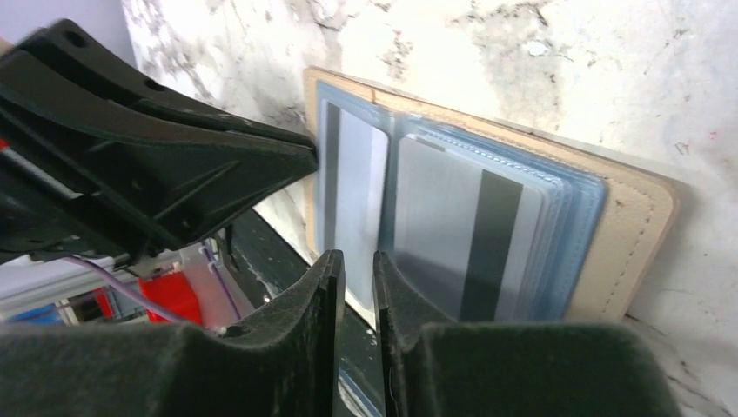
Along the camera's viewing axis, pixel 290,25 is 7in out.
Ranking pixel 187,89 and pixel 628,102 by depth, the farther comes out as pixel 187,89.
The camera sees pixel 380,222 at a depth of 6in.
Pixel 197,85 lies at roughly 13in from the camera.
